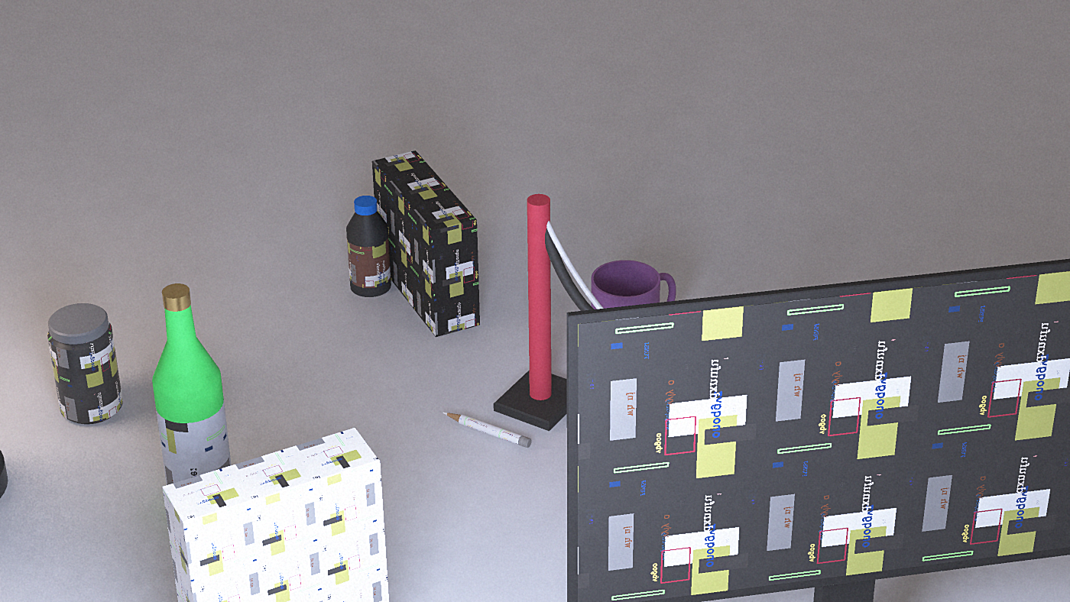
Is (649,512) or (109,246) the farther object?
(109,246)

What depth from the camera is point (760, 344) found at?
6.254 ft

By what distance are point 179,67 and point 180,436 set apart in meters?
1.18

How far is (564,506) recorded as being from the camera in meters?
2.42

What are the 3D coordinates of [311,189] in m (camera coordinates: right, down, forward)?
(-0.326, -0.163, 3.029)

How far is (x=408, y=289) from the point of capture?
9.065ft

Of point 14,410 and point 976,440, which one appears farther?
point 14,410

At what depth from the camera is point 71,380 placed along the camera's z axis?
2516mm

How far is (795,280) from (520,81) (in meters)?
0.70

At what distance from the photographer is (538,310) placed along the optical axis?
2493 mm

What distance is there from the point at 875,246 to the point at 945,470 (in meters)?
0.89

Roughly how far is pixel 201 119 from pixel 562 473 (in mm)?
1040

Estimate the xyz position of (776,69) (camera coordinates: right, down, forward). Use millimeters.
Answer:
(388, -372, 3331)

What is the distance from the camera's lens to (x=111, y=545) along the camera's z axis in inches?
93.21

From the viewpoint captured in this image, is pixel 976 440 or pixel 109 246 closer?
pixel 976 440

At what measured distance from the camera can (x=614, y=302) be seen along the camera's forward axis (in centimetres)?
259.9

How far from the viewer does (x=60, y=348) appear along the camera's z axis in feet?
8.18
